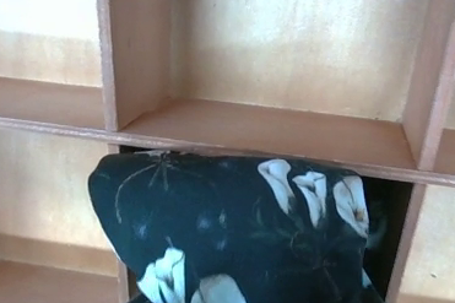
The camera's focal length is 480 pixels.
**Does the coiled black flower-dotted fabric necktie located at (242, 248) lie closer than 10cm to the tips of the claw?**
yep

